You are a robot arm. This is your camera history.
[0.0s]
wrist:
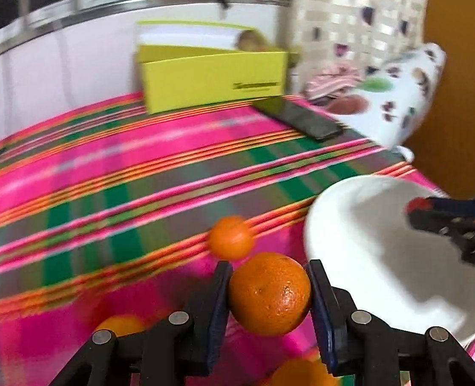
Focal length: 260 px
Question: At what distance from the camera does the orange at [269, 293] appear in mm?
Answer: In this image, the depth of the orange at [269, 293] is roughly 92 mm.

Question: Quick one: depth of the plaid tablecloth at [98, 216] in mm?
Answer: From the lens, the plaid tablecloth at [98, 216] is about 245 mm away.

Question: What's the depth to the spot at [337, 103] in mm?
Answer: The camera's distance to the spot at [337, 103] comes out to 527 mm.

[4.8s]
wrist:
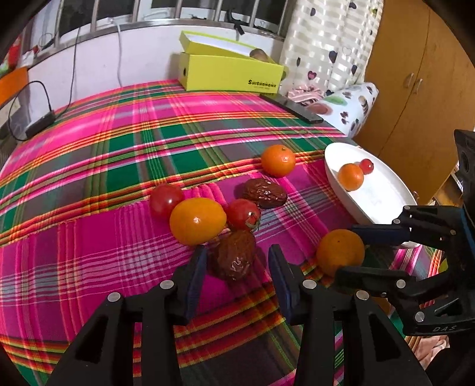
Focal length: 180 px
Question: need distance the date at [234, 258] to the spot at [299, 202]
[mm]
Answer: Measured in 3D, the distance from the date at [234, 258] to the spot at [299, 202] is 102 mm.

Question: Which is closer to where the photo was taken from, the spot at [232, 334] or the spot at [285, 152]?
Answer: Comparing the spot at [232, 334] and the spot at [285, 152], the smaller distance from the camera belongs to the spot at [232, 334].

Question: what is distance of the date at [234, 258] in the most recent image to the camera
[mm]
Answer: From the lens, the date at [234, 258] in the most recent image is about 108 mm away.

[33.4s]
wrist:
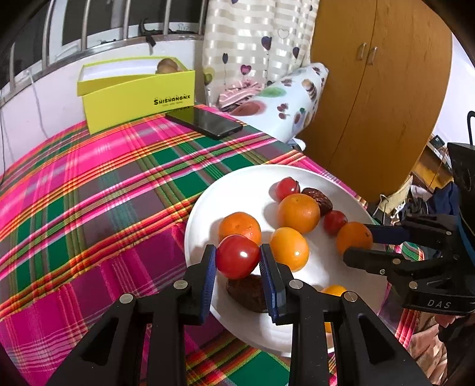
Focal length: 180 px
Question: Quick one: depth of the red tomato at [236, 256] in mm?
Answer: In this image, the depth of the red tomato at [236, 256] is roughly 107 mm.

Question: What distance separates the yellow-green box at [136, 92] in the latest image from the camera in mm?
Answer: The distance from the camera to the yellow-green box at [136, 92] in the latest image is 296 mm.

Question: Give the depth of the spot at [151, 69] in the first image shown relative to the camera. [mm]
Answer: The spot at [151, 69] in the first image shown sits 386 mm from the camera.

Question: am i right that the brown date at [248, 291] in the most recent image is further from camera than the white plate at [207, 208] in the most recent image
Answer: no

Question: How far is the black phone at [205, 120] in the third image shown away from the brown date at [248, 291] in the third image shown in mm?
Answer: Measured point to point, the black phone at [205, 120] in the third image shown and the brown date at [248, 291] in the third image shown are 305 mm apart.

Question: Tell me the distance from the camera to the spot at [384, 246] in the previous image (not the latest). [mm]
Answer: The distance from the camera to the spot at [384, 246] in the previous image (not the latest) is 158 mm.

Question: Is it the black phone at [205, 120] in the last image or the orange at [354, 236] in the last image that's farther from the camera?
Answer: Between the black phone at [205, 120] in the last image and the orange at [354, 236] in the last image, the object deeper in the scene is the black phone.

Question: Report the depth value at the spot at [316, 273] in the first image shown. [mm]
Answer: The spot at [316, 273] in the first image shown has a depth from the camera of 104 mm.

